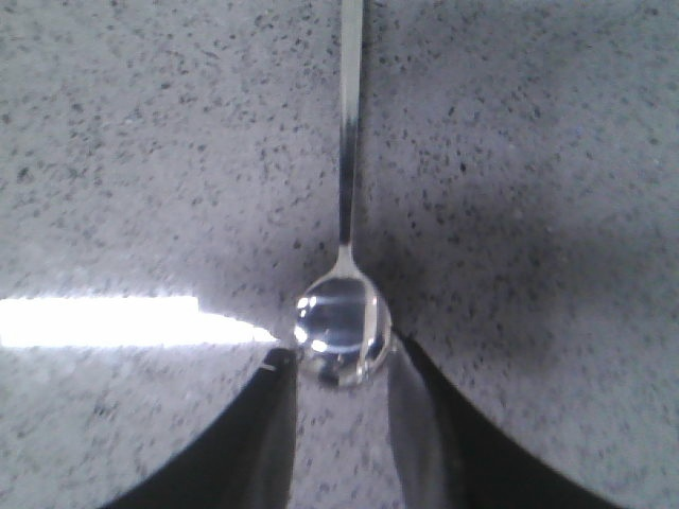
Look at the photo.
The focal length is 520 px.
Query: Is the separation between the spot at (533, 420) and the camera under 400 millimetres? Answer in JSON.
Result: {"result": true}
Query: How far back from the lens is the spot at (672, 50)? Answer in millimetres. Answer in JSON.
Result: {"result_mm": 192}
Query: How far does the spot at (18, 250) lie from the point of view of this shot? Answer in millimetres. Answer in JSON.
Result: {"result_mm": 186}
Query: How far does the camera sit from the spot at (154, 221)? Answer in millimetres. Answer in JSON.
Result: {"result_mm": 187}
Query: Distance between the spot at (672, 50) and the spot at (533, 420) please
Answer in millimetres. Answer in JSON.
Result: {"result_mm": 146}
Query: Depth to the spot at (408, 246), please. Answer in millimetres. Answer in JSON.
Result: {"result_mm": 192}
